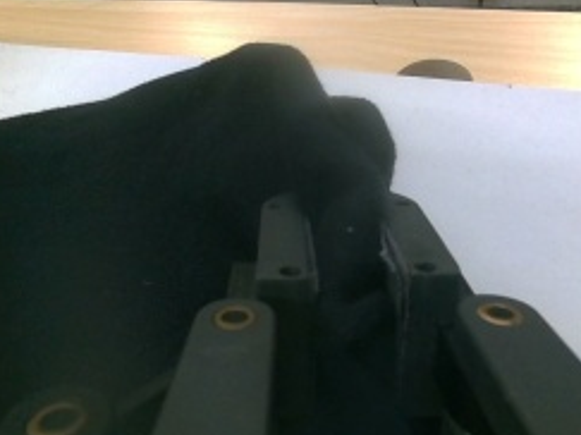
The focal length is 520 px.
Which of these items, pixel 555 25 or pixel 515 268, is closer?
pixel 515 268

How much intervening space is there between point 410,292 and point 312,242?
0.020 meters

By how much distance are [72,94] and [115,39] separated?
99mm

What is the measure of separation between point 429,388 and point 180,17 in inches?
16.83

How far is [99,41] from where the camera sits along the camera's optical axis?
1.462ft

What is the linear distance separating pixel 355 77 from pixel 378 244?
0.786 feet

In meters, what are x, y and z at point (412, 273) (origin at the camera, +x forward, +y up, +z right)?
(0.078, -0.008, 0.018)

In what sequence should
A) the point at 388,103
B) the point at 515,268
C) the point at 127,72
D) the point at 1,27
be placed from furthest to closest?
the point at 1,27 > the point at 127,72 > the point at 388,103 > the point at 515,268

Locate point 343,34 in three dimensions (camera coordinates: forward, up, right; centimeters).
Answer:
(38.3, 13.6, 3.9)

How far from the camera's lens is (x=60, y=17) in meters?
0.486

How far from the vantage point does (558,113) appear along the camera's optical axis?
0.269 meters

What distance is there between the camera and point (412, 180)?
0.262 m

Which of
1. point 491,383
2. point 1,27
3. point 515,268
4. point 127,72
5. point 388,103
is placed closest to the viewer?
point 491,383

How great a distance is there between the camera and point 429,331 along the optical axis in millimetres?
81

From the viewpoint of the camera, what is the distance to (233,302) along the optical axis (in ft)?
0.248

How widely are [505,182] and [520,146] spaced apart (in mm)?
25

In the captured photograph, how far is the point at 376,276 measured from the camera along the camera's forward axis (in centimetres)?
9.5

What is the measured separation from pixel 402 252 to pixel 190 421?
0.148ft

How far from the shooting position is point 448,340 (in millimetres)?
75

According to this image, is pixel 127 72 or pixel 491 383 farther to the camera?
pixel 127 72

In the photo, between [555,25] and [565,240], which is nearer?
[565,240]

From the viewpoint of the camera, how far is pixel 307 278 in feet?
0.261

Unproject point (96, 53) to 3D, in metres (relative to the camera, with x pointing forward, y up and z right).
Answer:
(0.393, 0.126, -0.149)
